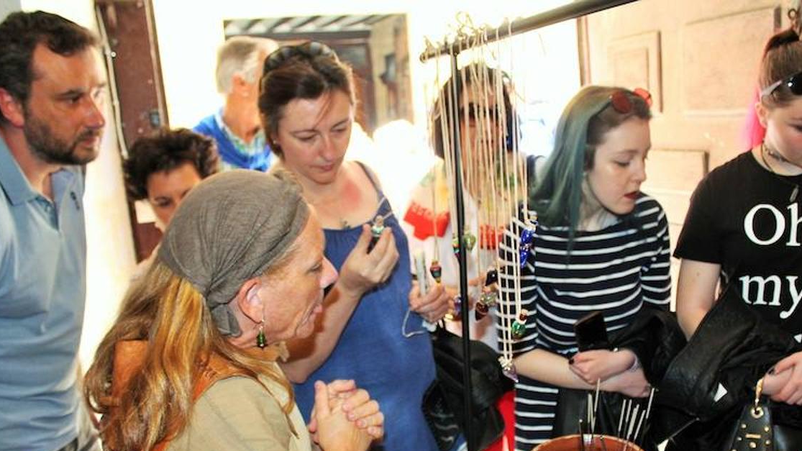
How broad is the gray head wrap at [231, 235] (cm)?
18.3 cm
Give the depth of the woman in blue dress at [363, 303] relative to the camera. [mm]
2249 mm
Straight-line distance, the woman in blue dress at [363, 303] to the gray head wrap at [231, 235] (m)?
0.676 m
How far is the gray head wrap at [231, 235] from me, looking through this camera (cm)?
159.0 cm
